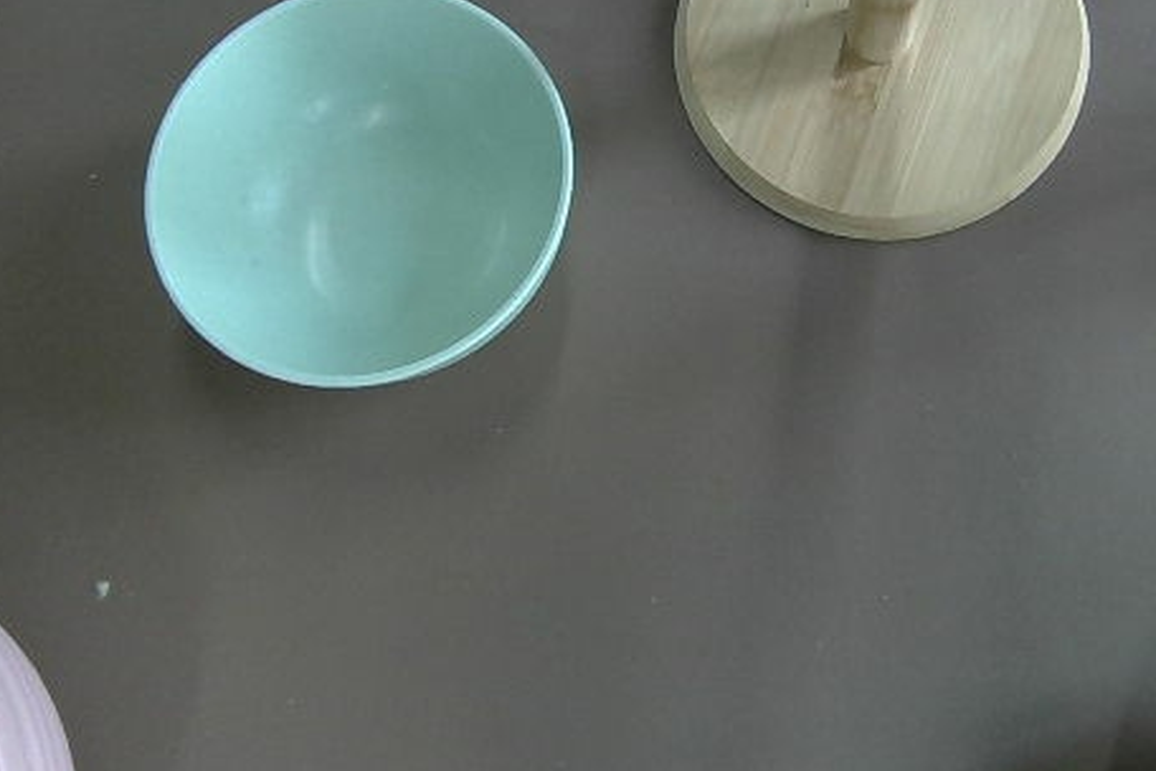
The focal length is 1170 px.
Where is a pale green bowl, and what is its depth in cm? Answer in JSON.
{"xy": [361, 183], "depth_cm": 41.3}
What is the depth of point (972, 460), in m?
0.393
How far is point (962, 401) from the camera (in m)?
0.398
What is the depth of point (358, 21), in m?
0.391
